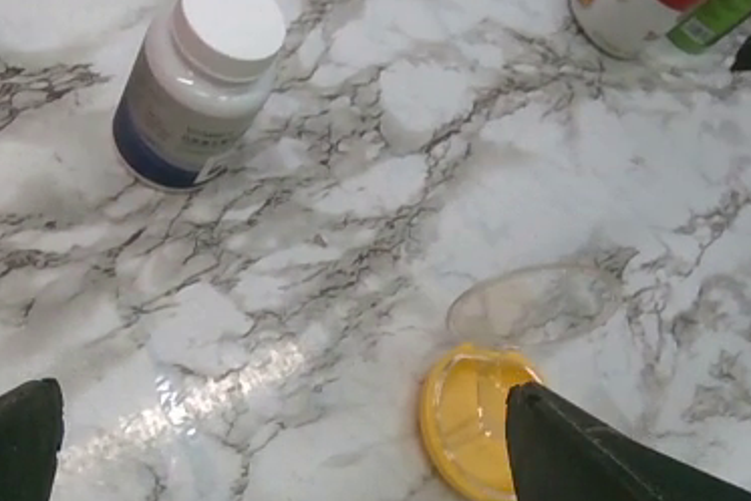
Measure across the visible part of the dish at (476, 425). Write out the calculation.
Physical span: about 6.8 cm
Opposite edges: (458, 494), (486, 349)
Apparent span = sqrt((486 - 458)^2 + (494 - 349)^2) = 148 px
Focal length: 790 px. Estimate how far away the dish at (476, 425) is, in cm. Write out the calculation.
Distance from the camera = focal length * physical span / apparent span = 790 * 6.8 / 148 = 36.3 cm
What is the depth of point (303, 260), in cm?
35.5
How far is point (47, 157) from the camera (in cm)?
31.9
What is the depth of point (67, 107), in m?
0.331
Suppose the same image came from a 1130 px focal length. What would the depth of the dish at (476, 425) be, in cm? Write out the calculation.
Distance from the camera = focal length * physical span / apparent span = 1130 * 6.8 / 148 = 51.9 cm
